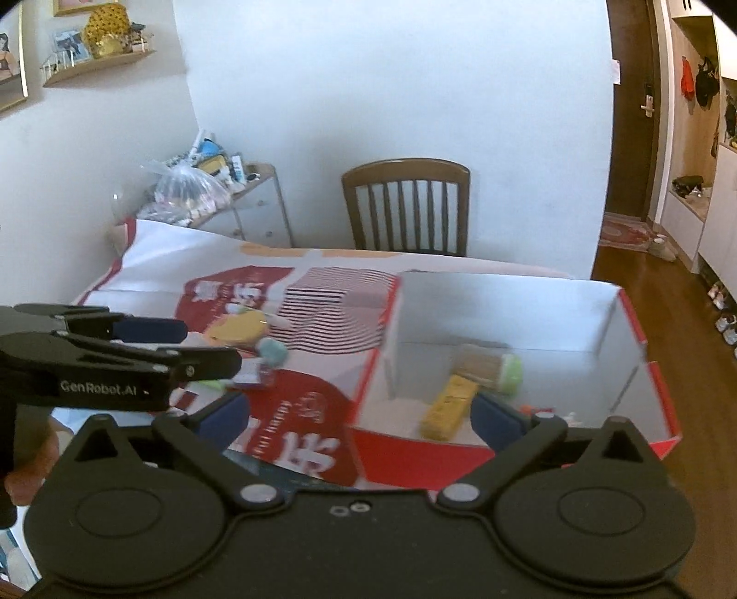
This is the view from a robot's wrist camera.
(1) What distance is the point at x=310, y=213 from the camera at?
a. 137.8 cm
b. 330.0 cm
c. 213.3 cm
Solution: a
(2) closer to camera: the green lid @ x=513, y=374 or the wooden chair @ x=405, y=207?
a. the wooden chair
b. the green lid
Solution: b
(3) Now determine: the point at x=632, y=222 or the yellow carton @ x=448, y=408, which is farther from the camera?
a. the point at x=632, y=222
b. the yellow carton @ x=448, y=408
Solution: a
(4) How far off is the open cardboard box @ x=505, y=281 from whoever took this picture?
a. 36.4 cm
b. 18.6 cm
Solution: a
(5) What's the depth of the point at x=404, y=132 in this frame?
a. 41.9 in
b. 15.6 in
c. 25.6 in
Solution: a
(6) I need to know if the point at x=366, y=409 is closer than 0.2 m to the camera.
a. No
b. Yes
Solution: a
